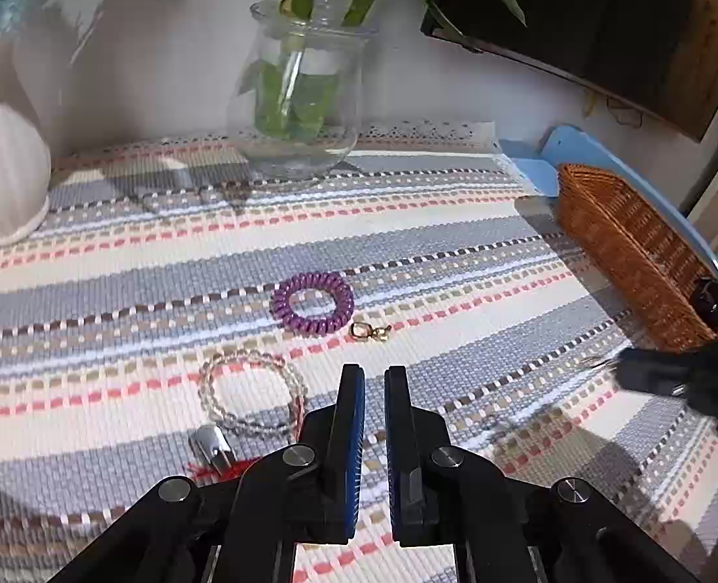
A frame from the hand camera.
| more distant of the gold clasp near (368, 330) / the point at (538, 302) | The point at (538, 302). |
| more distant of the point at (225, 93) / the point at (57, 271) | The point at (225, 93). |
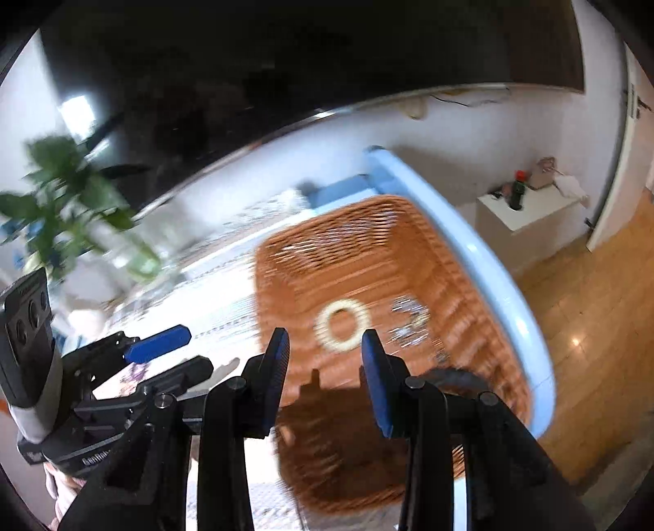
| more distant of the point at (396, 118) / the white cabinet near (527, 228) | The white cabinet near (527, 228). |
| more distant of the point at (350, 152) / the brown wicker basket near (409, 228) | The point at (350, 152). |
